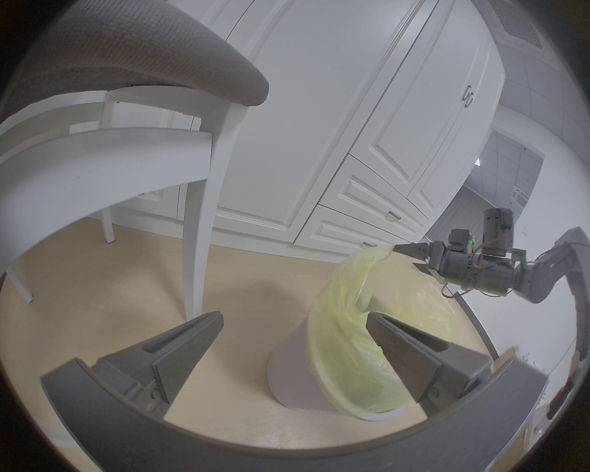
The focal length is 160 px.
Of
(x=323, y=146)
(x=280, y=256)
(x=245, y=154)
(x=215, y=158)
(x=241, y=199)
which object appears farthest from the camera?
(x=280, y=256)

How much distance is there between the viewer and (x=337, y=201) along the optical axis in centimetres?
52.5

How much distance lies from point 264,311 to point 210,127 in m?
0.43

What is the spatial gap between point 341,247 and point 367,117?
1.688ft

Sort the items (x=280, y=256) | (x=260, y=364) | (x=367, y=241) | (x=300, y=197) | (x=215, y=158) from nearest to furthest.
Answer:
1. (x=215, y=158)
2. (x=260, y=364)
3. (x=300, y=197)
4. (x=280, y=256)
5. (x=367, y=241)

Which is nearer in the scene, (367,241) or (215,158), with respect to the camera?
(215,158)

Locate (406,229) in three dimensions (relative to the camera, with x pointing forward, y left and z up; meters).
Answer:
(0.765, -0.615, 0.039)

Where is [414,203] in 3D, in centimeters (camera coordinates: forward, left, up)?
(64.8, -57.4, 15.5)

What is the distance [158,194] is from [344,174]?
1.777 ft

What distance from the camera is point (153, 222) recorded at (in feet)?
1.27

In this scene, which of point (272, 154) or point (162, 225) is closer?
point (272, 154)

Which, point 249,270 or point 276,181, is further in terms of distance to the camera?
point 249,270

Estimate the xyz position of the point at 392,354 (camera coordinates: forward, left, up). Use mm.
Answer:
(63, -51, -62)

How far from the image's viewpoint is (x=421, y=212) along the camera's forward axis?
71.3 cm

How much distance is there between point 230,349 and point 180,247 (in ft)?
1.12

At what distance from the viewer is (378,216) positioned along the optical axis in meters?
0.63

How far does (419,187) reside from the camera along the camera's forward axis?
591mm

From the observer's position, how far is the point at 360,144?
1.340ft

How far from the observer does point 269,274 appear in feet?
1.77

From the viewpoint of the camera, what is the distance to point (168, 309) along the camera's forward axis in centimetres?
28.8

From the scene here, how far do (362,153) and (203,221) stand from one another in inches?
18.49

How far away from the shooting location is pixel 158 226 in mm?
403

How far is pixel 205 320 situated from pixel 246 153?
0.38 m
